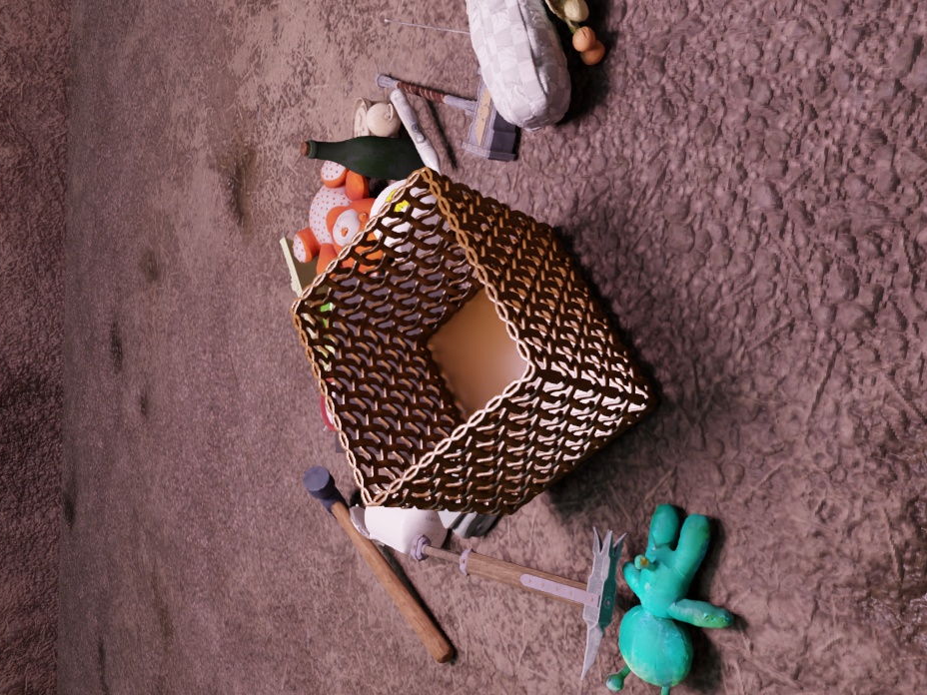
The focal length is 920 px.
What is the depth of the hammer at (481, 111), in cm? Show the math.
Opposite edges: (386, 73), (506, 161)
Physical span across the line of sight ≈ 18.6 cm
Span in pixels = √((506 − 386)² + (161 − 73)²) = 149 px
Depth = focal length × physical span ÷ span in pixels = 920 × 18.6 ÷ 149 = 114.8 cm
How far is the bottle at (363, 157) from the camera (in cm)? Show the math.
Opposite edges: (303, 155), (421, 158)
Physical span across the line of sight ≈ 15.1 cm
Span in pixels = √((421 − 303)² + (158 − 155)²) = 118 px
Depth = focal length × physical span ÷ span in pixels = 920 × 15.1 ÷ 118 = 117.7 cm
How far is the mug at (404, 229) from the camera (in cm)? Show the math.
Opposite edges: (393, 183), (433, 257)
Physical span across the line of sight ≈ 10.6 cm
Span in pixels = √((433 − 393)² + (257 − 183)²) = 84 px
Depth = focal length × physical span ÷ span in pixels = 920 × 10.6 ÷ 84 = 116.1 cm
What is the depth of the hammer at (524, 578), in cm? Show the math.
Opposite edges: (414, 541), (591, 667)
Physical span across the line of sight ≈ 24.1 cm
Span in pixels = √((591 − 414)² + (667 − 541)²) = 217 px
Depth = focal length × physical span ÷ span in pixels = 920 × 24.1 ÷ 217 = 102.2 cm
